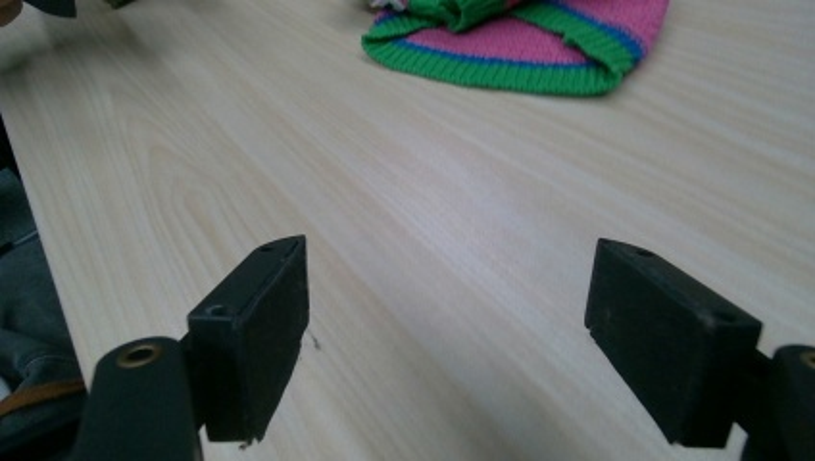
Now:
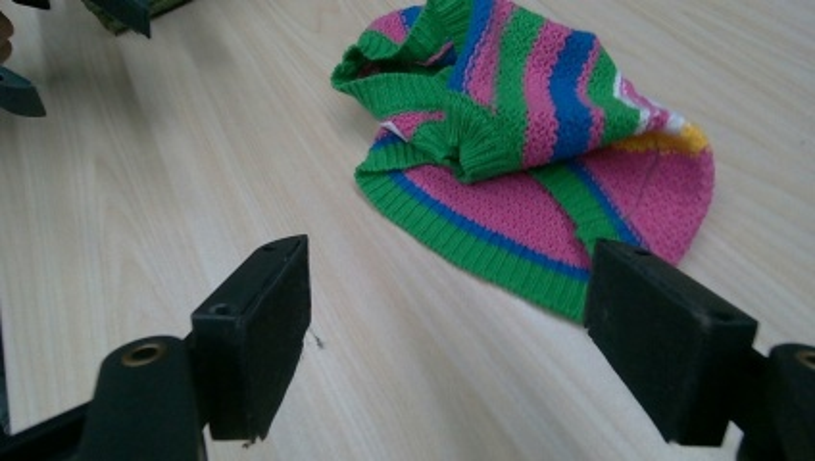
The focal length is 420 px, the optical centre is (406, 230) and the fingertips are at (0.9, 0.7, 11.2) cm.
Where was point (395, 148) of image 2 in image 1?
[393, 22]
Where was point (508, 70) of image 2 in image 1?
out of view
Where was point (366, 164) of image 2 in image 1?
[370, 34]
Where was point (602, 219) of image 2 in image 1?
[585, 26]
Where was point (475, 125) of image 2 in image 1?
out of view
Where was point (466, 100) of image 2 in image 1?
out of view
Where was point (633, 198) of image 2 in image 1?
[606, 9]
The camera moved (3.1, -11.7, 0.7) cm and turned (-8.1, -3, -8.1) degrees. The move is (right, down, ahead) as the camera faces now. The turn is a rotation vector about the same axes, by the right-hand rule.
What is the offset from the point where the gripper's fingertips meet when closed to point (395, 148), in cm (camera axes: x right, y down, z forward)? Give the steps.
Match in image 1: (393, 22)
Lens distortion: small
Corrected for the turn = (393, 22) rotated by (8.1, 3, 8.1) degrees = (451, -56)
Shift in y = -56 - 148 = -204 px
Pixels from centre = -56 - 230 = -286 px
Depth = (focal length * move down - pixels from centre * move ahead) / shift = (420 * (-11.7) - (-286) * 0.7) / (-204) = (-4914 - (-200.2)) / (-204) = -4713.8 / (-204) = 23.1 cm
Right of the camera = (x - centre x) * depth / focal length = (395 - 406) * 23.1 / 420 = -0.6 cm
Down from the camera = (y - centre y) * depth / focal length = (148 - 230) * 23.1 / 420 = -4.5 cm
From the fingertips = (right, down, depth) - fingertips = (-0.6, -4.5, 23.1) - (0.9, 0.7, 11.2) = (-1.5, -5.2, 11.9) cm
Is that point where the fingertips would close? no
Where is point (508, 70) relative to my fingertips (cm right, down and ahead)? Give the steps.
Match in image 1: out of view, so can't triangulate
Depth by eye ~ 19.8 cm
Right of the camera = (x - centre x) * depth / focal length = (508 - 406) * 19.8 / 420 = 4.8 cm
Down from the camera = (y - centre y) * depth / focal length = (70 - 230) * 19.8 / 420 = -7.5 cm
From the fingertips = (right, down, depth) - fingertips = (4.8, -7.5, 19.8) - (0.9, 0.7, 11.2) = (3.9, -8.2, 8.6) cm
Is that point where the fingertips would close? no
